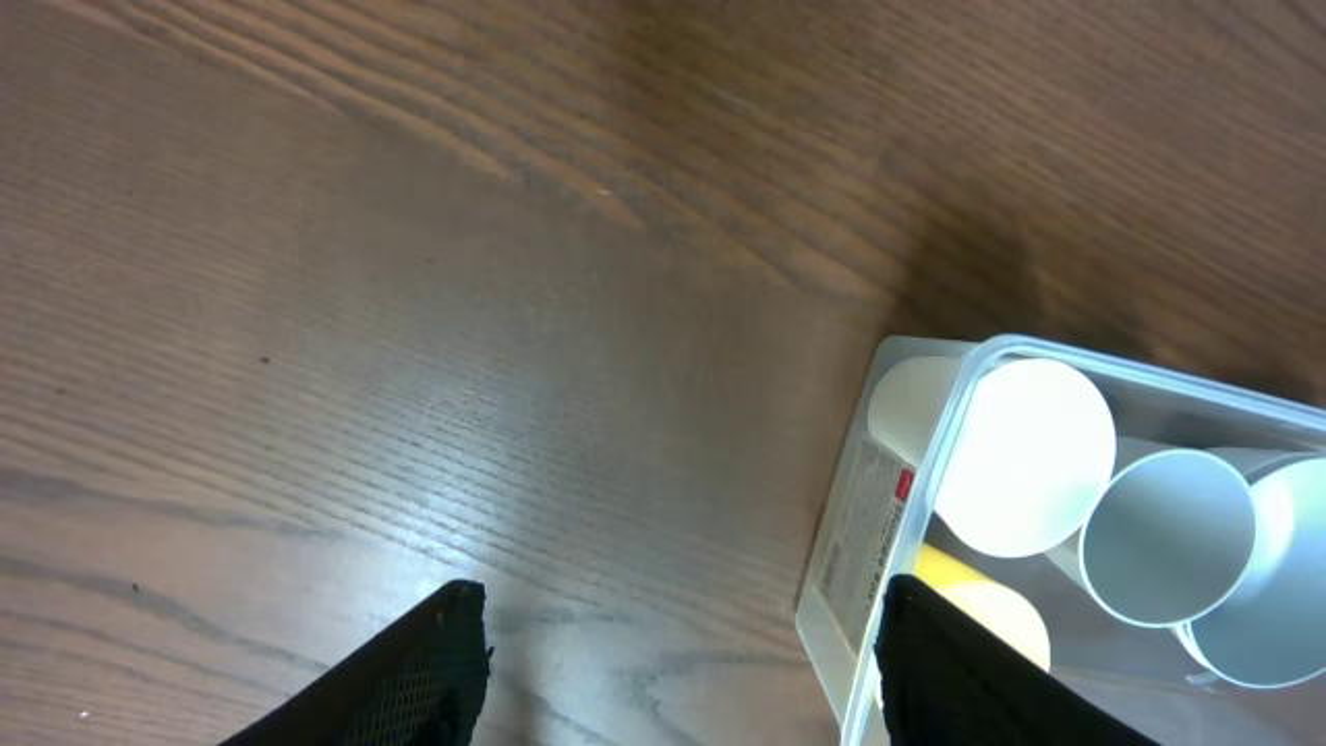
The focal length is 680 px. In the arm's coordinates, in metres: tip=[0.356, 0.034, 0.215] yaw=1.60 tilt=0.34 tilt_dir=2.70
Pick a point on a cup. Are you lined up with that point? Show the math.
Cup: pixel (1157, 558)
Spot straight below the gripper: (588, 371)
Error right in the picture ≈ 0.247 m
Error up in the picture ≈ -0.076 m
Picture right, in the arm's axes = (cos(yaw), sin(yaw)) = (cos(1.60), sin(1.60)) = (-0.029, 1.000)
Picture up, in the arm's axes = (-sin(yaw), cos(yaw)) = (-1.000, -0.029)
Move = error right × picture right + error up × picture up = 0.247 × (-0.029, 1.000) + (-0.076) × (-1.000, -0.029) = (0.069, 0.249) m
Goal = tip + move = (0.356, 0.034) + (0.069, 0.249) = (0.425, 0.283) m
Length of the move = √(0.069² + 0.249²) = 0.258 m
Lined up (within 0.02 m)? 0.258 ≥ 0.02, so no
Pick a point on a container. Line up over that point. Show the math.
Container: pixel (1126, 664)
Spot straight below the gripper: (588, 371)
Error right in the picture ≈ 0.312 m
Error up in the picture ≈ -0.177 m
Picture right, in the arm's axes = (cos(yaw), sin(yaw)) = (cos(1.60), sin(1.60)) = (-0.029, 1.000)
Picture up, in the arm's axes = (-sin(yaw), cos(yaw)) = (-1.000, -0.029)
Move = error right × picture right + error up × picture up = 0.312 × (-0.029, 1.000) + (-0.177) × (-1.000, -0.029) = (0.168, 0.317) m
Goal = tip + move = (0.356, 0.034) + (0.168, 0.317) = (0.524, 0.351) m
Length of the move = √(0.168² + 0.317²) = 0.359 m
Lined up to begin with (within 0.02 m)? 0.359 ≥ 0.02, so no
